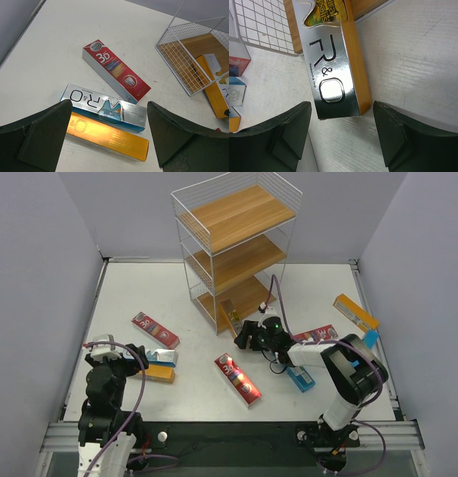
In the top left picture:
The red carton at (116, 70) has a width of 66mm.
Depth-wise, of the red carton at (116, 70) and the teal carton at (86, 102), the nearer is the teal carton.
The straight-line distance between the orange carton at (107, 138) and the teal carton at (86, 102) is 84mm.
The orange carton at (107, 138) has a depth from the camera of 261mm.
